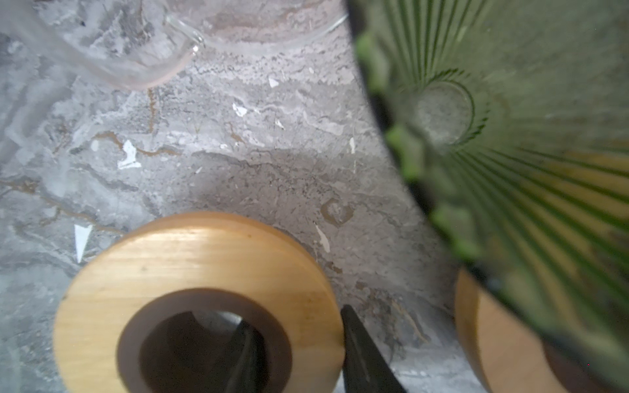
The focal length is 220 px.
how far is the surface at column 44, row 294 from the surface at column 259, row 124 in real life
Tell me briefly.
approx 145 mm

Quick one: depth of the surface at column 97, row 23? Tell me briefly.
107 mm, roughly.

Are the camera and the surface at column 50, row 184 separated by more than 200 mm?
No.

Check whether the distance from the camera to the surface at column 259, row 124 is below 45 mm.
No.

